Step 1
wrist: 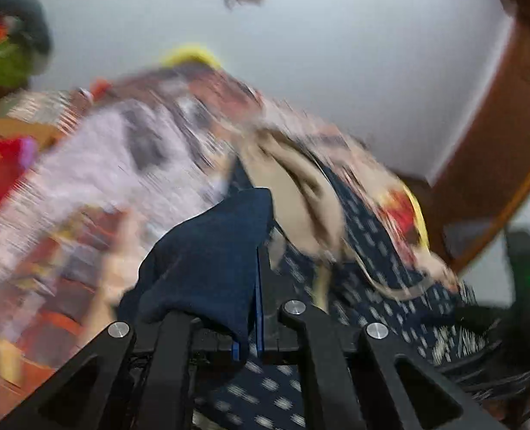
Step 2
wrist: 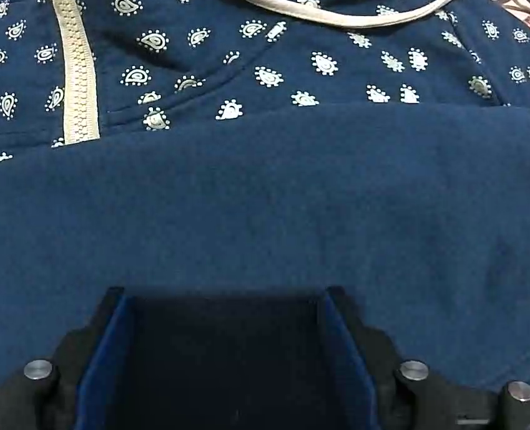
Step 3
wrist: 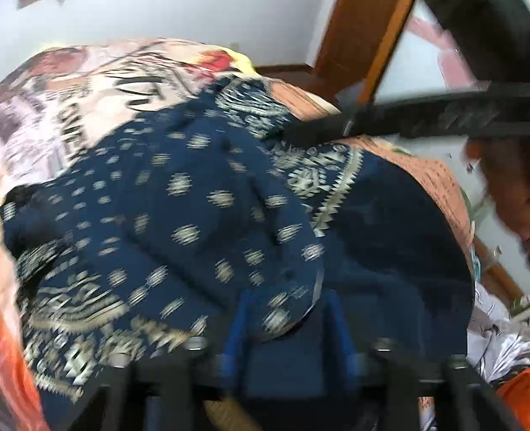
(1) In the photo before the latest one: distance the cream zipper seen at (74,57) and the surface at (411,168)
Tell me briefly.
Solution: 14.0 centimetres or so.
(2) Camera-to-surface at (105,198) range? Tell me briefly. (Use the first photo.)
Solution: Estimated at 32.8 centimetres.
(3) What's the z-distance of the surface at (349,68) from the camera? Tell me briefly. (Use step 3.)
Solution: Depth: 181.5 centimetres.
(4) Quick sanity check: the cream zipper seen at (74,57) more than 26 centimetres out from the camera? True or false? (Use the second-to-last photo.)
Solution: false
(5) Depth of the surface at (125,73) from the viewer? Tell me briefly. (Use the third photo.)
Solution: Roughly 35.9 centimetres.
